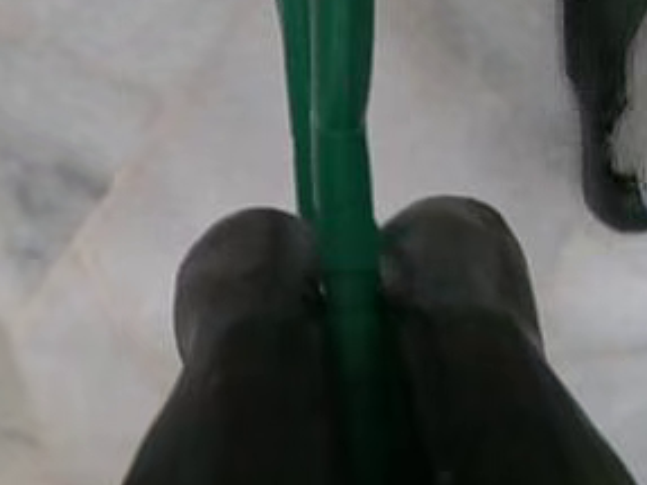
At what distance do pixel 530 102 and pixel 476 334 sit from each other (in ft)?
1.760

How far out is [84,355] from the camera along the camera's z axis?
676mm

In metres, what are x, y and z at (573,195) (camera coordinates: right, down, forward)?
(0.165, -0.031, 0.602)

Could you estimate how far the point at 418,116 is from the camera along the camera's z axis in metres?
0.595

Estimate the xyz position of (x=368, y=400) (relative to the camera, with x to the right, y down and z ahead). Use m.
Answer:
(0.004, 0.013, 0.074)

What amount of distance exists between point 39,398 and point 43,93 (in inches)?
9.29

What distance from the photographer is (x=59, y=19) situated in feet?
1.998

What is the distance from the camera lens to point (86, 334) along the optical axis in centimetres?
67.2

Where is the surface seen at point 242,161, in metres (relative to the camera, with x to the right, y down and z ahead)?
(-0.055, -0.056, 0.618)

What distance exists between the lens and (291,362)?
7.2cm

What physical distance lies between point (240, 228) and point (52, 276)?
0.605 metres

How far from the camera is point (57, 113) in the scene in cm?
63.0

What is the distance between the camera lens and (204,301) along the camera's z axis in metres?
0.084

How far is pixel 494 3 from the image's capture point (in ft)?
1.870

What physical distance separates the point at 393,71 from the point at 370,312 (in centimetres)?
52.5

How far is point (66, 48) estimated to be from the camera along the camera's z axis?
614mm

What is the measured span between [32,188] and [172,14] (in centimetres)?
16.6

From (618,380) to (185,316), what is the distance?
0.584 metres
